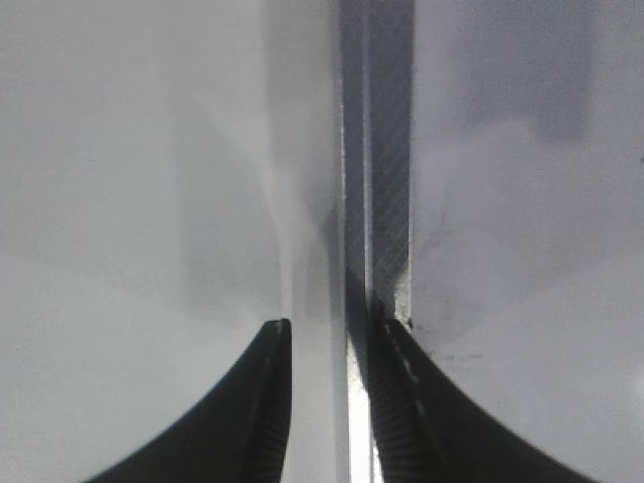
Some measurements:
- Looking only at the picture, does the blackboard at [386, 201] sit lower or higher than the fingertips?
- In the picture, the blackboard at [386, 201] appears higher than the fingertips.
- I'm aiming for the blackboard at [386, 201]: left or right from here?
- Right, as far as I can tell.
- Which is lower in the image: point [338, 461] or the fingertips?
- Point [338, 461] is lower in the image.
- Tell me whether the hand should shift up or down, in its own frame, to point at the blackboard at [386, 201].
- It's up in the gripper's frame.
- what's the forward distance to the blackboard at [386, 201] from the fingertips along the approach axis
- 5mm forward.
